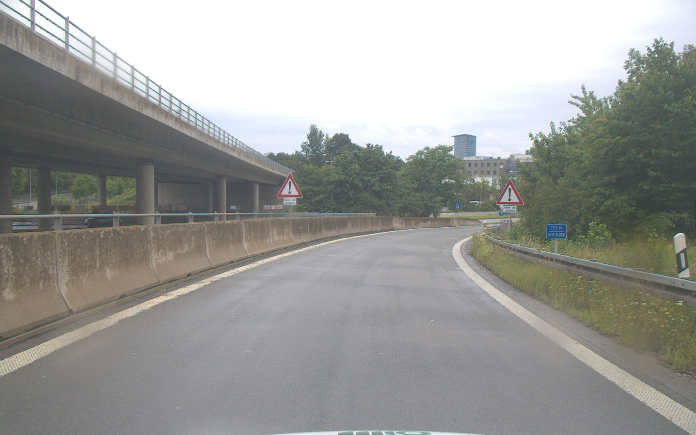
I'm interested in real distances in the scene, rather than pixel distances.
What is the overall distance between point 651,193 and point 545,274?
39.1 ft

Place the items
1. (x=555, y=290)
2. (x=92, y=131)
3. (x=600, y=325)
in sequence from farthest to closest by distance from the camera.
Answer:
(x=92, y=131)
(x=555, y=290)
(x=600, y=325)

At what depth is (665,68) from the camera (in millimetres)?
21352

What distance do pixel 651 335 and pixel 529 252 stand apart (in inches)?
308

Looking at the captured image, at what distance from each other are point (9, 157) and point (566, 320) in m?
36.9

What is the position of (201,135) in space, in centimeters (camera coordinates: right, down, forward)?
(-1013, -497, 3887)

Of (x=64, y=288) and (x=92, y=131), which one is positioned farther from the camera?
(x=92, y=131)

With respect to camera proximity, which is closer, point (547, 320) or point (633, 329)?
point (633, 329)

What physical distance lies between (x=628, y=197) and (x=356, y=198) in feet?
99.8

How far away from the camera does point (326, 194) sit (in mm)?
51742

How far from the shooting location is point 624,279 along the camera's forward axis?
30.2 ft

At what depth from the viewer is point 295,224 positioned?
22.8 m

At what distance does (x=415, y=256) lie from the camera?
1999 centimetres

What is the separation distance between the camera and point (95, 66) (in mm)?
20351

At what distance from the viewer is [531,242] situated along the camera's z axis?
1595 centimetres

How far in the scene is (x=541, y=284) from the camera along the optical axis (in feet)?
37.9

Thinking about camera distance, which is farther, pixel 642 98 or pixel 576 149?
pixel 576 149

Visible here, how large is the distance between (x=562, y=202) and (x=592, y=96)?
9.83 m

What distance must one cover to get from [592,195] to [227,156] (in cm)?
4307

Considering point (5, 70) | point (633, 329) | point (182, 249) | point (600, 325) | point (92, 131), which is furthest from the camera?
point (92, 131)

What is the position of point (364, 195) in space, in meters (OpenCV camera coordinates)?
(0.88, -1.42, 48.79)

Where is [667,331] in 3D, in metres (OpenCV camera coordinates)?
(3.81, 1.36, 7.10)

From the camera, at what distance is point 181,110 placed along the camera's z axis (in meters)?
38.9
